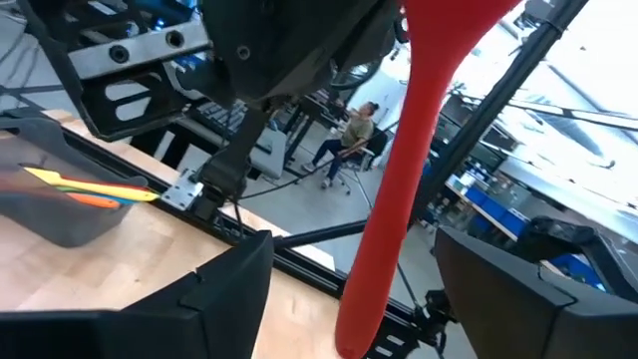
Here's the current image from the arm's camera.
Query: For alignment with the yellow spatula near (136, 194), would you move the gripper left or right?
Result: With respect to the fingers, the yellow spatula near (136, 194) is located on the left.
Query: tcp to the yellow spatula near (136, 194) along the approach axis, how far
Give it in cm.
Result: The yellow spatula near (136, 194) lies ahead of the gripper tips, along the gripper axis, by 29.8cm.
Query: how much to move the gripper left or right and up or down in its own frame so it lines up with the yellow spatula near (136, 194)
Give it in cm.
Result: The in-plane displacement from the gripper axis to the yellow spatula near (136, 194) amounts to 25.8cm to the left and 10.5cm down.
